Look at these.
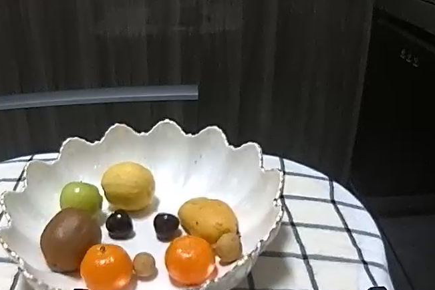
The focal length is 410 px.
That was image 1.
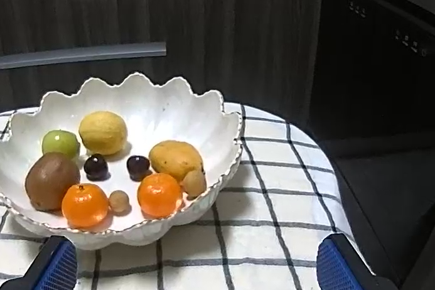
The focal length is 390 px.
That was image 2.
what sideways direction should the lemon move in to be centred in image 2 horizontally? Right
